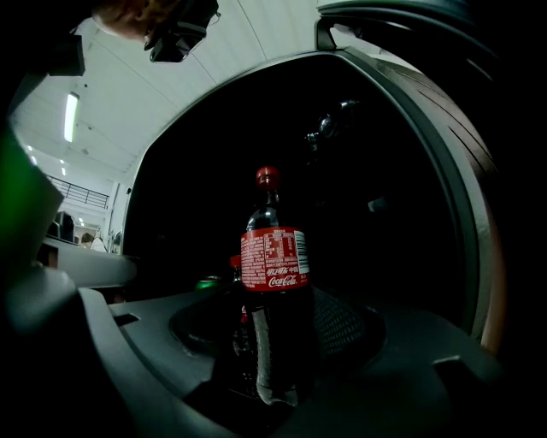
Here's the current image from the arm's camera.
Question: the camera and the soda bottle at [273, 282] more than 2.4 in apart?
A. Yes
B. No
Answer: A

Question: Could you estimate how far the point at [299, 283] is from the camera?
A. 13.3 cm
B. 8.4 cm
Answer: B

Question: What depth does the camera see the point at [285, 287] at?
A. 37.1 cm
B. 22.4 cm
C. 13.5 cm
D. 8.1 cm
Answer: D

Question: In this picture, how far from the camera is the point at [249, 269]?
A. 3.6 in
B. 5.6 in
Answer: A

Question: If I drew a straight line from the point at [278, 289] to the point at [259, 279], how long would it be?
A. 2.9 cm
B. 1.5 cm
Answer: B

